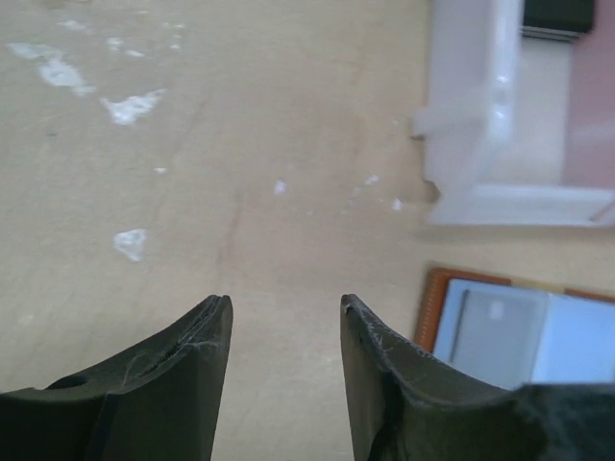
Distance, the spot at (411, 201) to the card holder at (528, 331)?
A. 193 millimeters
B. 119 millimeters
B.
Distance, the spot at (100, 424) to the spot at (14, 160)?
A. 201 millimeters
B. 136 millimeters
A.
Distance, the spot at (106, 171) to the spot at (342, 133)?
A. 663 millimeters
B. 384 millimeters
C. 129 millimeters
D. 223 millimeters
C.
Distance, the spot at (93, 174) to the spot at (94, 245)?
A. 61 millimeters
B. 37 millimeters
B.
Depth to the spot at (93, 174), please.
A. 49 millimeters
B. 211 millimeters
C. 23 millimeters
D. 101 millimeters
B.
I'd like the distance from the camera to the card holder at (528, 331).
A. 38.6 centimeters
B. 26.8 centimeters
B.
